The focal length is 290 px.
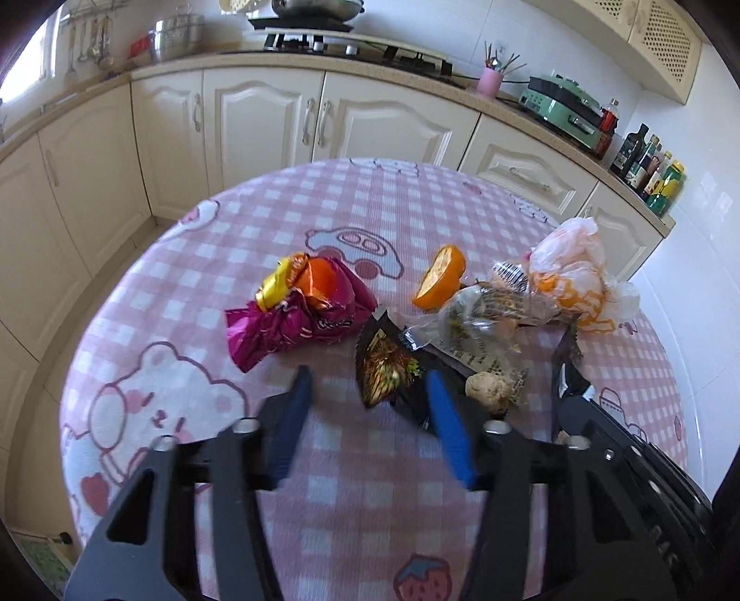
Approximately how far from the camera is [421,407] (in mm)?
121

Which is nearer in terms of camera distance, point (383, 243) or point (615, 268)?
point (383, 243)

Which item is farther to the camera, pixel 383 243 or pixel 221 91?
pixel 221 91

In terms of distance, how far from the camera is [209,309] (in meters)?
0.138

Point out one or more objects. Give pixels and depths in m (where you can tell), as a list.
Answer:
- clear bag [481,323]
- black wrapper [386,370]: 0.118 m

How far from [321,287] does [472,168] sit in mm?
713

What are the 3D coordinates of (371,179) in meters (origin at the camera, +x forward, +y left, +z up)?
(0.257, -0.001, 0.117)

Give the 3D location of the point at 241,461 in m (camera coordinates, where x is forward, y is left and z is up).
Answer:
(0.061, 0.033, -0.042)

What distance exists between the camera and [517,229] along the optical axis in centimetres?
26.8

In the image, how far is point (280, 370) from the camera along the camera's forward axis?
129mm

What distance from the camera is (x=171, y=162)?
0.797m

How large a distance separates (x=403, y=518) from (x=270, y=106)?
0.879 metres

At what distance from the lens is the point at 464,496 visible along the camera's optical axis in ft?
0.347

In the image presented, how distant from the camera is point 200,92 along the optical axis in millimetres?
586

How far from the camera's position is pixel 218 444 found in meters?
0.065

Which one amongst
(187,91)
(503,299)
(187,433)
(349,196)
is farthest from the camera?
(187,91)

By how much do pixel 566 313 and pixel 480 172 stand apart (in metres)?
0.663

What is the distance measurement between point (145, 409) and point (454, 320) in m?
0.152
